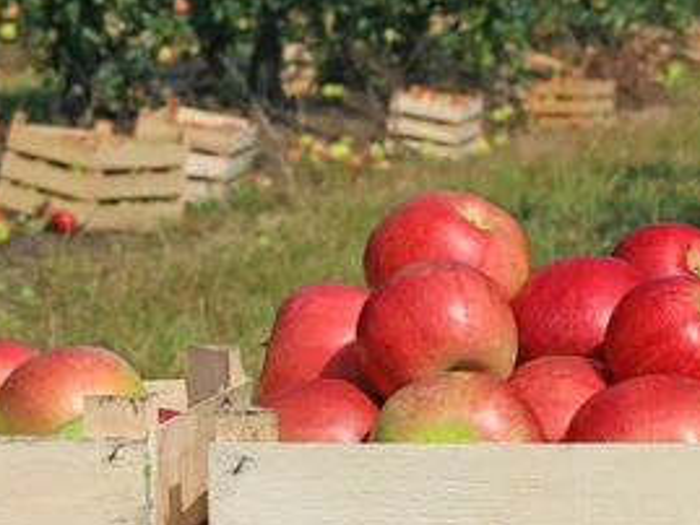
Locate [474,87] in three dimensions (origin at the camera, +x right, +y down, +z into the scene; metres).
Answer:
(0.93, -1.31, 15.16)

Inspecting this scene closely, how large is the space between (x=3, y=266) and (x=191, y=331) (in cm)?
194

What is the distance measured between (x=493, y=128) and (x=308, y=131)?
6.54 ft

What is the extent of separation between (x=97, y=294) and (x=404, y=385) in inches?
182

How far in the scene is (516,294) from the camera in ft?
9.81

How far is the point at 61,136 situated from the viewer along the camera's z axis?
912 centimetres

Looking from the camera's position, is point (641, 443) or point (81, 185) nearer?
point (641, 443)

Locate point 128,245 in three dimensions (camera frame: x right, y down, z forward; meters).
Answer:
(-0.93, -0.07, 8.61)

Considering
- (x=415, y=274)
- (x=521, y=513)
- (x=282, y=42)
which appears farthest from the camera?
(x=282, y=42)

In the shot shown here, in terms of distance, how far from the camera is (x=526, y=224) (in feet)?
28.9

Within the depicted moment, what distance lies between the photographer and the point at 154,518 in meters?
2.22

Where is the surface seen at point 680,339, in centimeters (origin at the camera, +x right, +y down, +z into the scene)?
(42, 10, 258)

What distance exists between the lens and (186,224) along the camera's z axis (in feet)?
29.9

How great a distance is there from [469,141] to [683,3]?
337 inches

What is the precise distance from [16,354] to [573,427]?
2.59 ft

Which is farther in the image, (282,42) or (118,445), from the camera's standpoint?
(282,42)

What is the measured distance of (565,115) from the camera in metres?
14.7

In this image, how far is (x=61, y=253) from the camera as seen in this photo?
825 centimetres

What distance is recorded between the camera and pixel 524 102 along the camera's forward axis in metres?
14.8

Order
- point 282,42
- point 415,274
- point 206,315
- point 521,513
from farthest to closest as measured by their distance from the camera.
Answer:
point 282,42
point 206,315
point 415,274
point 521,513

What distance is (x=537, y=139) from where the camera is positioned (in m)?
13.6

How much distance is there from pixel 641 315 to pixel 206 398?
57 centimetres
